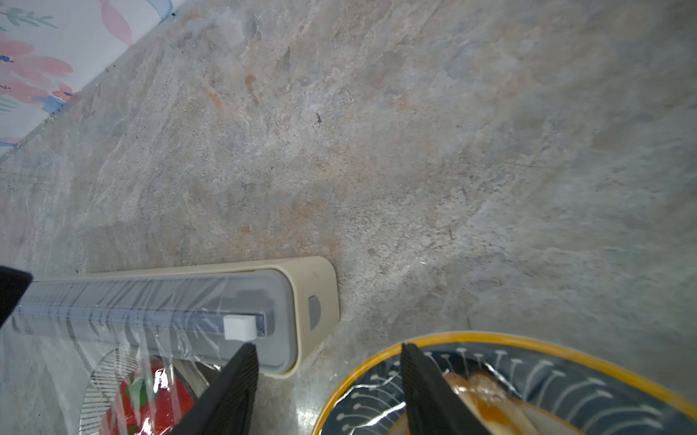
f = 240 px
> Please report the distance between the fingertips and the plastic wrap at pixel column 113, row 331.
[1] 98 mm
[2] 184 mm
2
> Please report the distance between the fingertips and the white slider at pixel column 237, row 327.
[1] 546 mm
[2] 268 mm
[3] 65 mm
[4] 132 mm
3
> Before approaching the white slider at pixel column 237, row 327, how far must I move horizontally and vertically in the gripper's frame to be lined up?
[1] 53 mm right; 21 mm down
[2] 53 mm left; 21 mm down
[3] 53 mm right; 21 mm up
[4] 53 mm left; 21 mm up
2
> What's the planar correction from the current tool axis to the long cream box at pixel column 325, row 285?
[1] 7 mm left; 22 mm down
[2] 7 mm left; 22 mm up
1
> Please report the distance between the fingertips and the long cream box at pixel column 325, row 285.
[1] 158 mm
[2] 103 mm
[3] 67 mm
3
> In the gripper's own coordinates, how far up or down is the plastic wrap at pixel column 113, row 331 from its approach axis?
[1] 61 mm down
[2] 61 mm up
1
